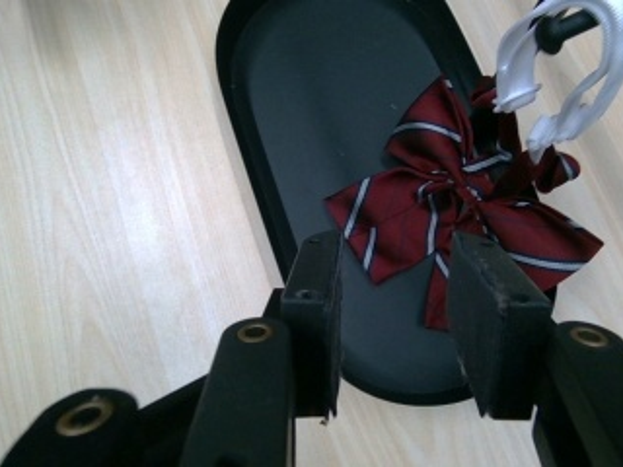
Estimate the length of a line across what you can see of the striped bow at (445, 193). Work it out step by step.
Physical size ≈ 12.4 cm
Endpoints: (390, 139), (543, 288)
Size in pixels = √((543 - 390)² + (288 - 139)²) = 214 px
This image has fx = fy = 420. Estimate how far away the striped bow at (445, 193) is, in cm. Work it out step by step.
Distance = focal length · physical size / size in pixels = 420 · 12.4 / 214 = 24.3 cm
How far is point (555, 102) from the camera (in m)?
0.292
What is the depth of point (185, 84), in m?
0.290
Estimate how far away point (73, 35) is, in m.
0.296
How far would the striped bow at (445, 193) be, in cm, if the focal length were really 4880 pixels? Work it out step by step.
Distance = focal length · physical size / size in pixels = 4880 · 12.4 / 214 = 282.8 cm
